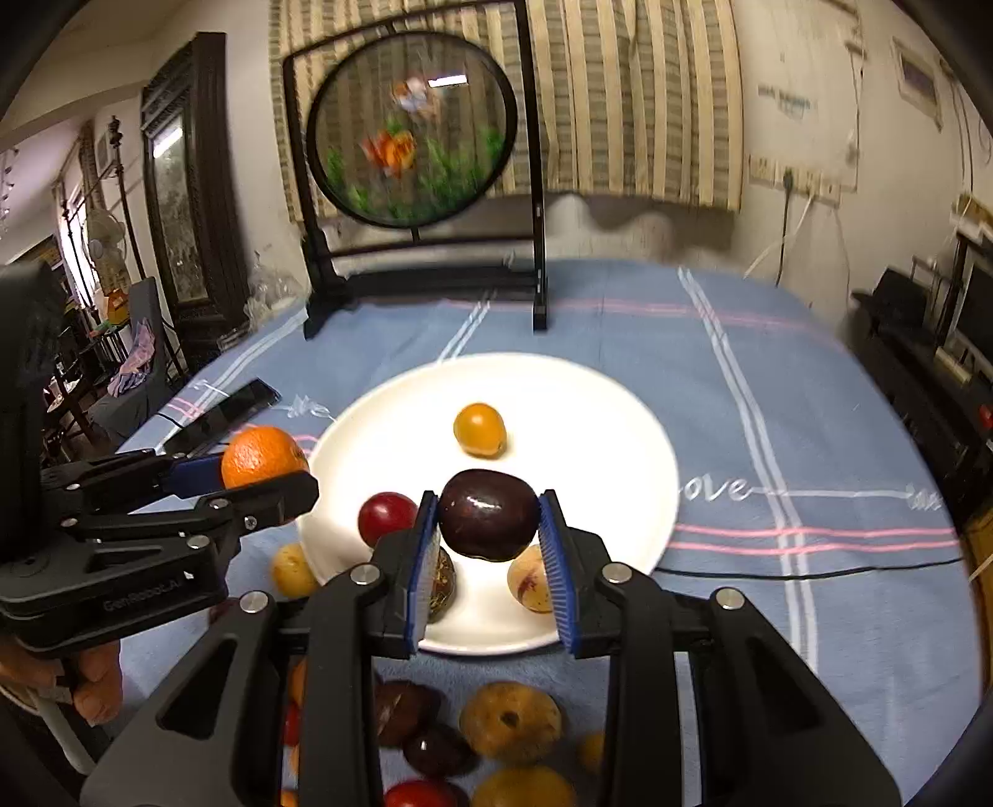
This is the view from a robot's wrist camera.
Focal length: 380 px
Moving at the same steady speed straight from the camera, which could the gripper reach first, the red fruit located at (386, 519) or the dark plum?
the dark plum
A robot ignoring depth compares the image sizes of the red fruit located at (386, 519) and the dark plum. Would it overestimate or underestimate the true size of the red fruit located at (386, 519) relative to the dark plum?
underestimate
